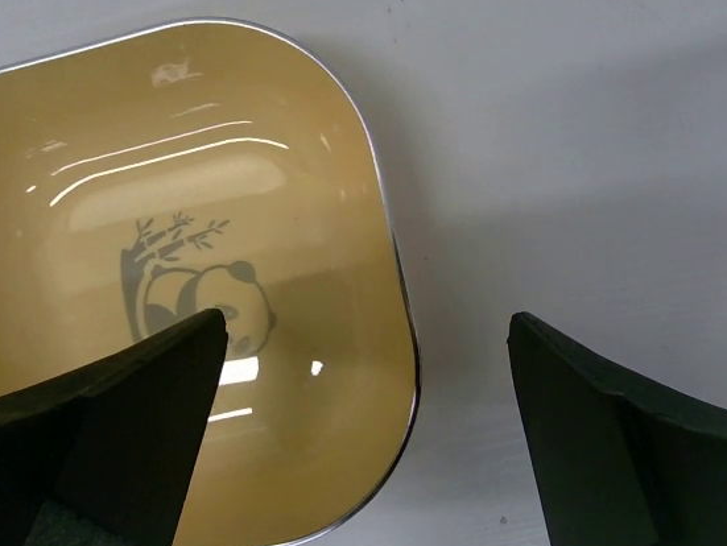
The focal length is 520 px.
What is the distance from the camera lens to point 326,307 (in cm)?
16.7

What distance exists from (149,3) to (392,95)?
8.8cm

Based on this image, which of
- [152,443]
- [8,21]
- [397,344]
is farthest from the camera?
[8,21]

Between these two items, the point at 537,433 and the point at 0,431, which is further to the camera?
the point at 537,433

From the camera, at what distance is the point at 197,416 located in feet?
0.425

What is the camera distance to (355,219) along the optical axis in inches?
6.21

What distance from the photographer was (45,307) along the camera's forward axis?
176 millimetres

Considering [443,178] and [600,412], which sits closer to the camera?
[600,412]

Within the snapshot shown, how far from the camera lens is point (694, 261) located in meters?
0.157

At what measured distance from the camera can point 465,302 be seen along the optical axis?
0.165m

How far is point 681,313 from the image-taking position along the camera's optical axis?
0.158 metres

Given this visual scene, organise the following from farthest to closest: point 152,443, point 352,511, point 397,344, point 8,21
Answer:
point 8,21 → point 397,344 → point 352,511 → point 152,443

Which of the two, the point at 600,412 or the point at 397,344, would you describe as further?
the point at 397,344

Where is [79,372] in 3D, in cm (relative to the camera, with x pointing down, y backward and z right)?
(1.8, -9.8, -5.2)

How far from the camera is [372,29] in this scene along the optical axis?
165mm

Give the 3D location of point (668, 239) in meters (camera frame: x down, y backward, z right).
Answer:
(-0.011, -0.158, 0.096)

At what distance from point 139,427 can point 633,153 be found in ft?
0.511

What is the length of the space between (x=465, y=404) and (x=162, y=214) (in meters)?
0.117

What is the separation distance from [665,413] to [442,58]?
128 mm

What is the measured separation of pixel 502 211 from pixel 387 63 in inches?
2.38

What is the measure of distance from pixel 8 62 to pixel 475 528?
22.1 cm

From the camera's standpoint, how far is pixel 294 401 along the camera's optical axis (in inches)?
6.67

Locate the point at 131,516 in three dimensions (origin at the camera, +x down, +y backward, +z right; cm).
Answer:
(4.5, -9.8, -4.3)
